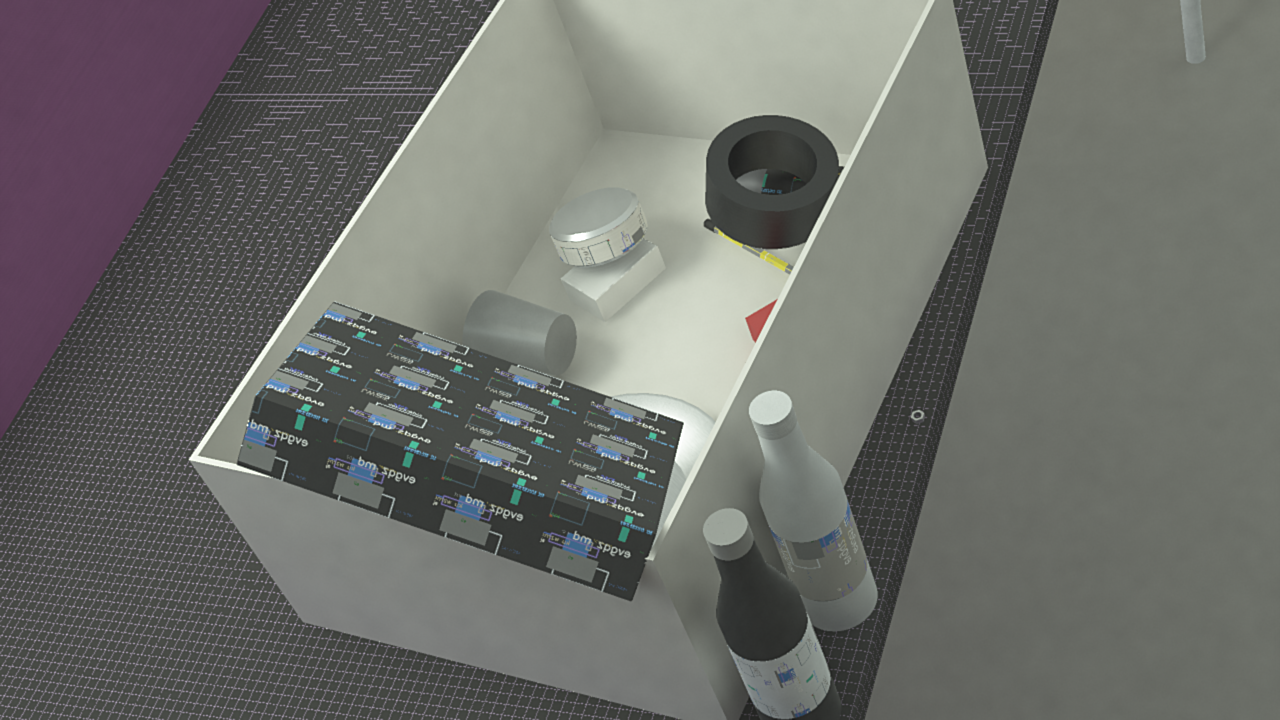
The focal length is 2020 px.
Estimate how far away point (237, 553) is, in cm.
175.0
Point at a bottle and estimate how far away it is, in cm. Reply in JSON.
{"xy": [811, 520], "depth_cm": 142.5}
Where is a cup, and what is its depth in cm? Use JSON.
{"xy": [520, 332], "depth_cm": 173.4}
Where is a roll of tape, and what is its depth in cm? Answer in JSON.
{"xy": [769, 152], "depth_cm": 176.0}
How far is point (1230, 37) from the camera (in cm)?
302.5
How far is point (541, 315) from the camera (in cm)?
173.9
